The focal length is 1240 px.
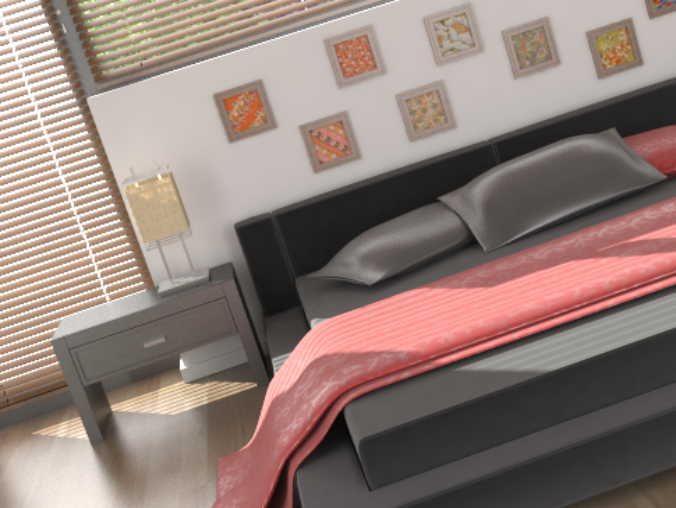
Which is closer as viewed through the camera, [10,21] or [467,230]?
[467,230]

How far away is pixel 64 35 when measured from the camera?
514 cm

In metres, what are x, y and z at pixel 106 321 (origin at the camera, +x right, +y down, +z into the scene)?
(-0.84, 0.25, 4.59)

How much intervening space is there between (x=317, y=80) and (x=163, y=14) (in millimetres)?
705

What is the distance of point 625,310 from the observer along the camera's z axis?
312cm

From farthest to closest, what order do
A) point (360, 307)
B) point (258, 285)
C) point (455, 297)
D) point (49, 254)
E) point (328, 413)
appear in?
point (49, 254)
point (258, 285)
point (360, 307)
point (455, 297)
point (328, 413)

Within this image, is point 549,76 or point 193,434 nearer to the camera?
point 193,434

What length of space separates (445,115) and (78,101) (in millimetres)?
1504

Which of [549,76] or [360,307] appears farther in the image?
[549,76]

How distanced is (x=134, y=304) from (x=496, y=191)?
4.75 ft

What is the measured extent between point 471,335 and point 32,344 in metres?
2.66

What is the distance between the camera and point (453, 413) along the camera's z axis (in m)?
2.84

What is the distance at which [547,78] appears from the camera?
5.06 metres

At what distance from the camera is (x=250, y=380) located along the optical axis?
4822 millimetres

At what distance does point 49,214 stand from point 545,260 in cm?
234

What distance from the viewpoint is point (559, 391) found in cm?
285

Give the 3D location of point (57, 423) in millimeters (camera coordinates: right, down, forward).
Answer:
(-1142, 694, 5126)

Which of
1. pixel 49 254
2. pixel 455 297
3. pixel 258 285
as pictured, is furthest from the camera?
pixel 49 254

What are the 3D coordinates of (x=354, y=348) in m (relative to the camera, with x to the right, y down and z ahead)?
(0.05, 0.26, 3.40)

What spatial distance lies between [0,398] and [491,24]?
8.45 feet

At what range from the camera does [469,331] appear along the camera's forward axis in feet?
10.5

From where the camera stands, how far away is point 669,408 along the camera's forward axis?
8.98 feet

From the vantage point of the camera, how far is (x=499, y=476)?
271cm
